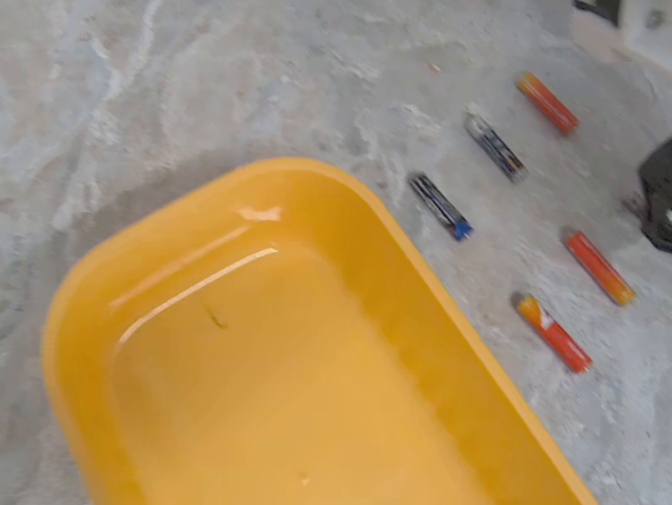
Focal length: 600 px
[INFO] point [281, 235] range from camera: 31.9cm.
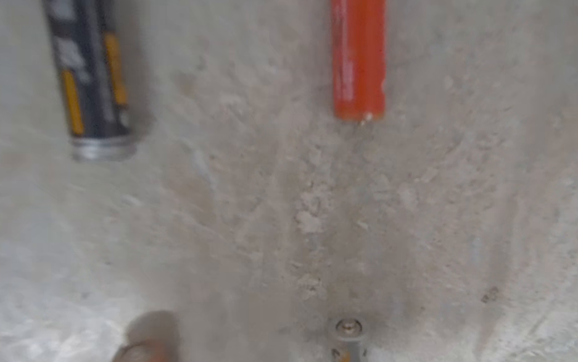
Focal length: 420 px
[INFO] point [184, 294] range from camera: 9.8cm.
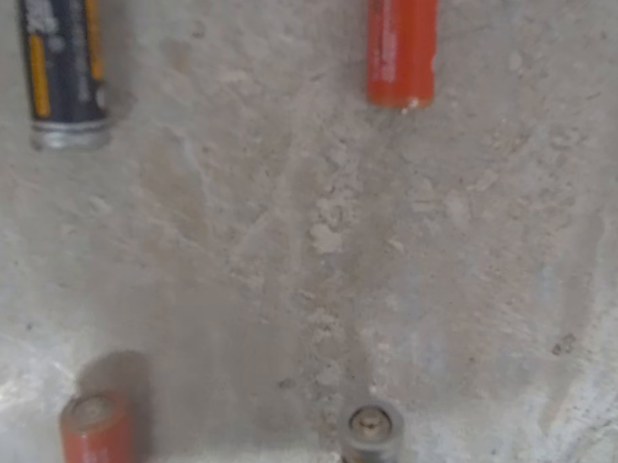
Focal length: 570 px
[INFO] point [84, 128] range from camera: 8.0cm.
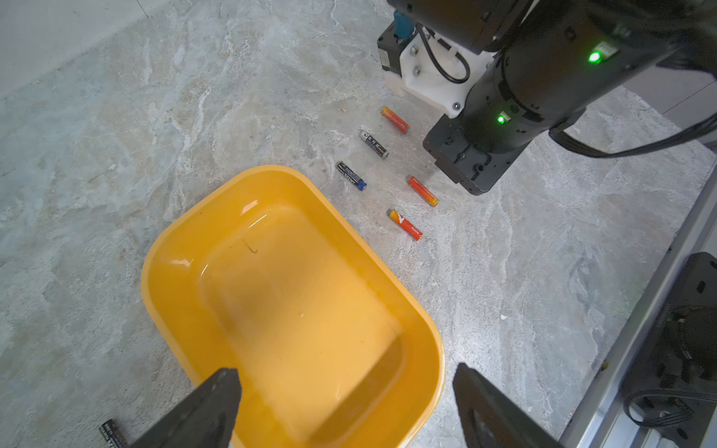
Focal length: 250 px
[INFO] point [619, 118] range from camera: 35.4cm.
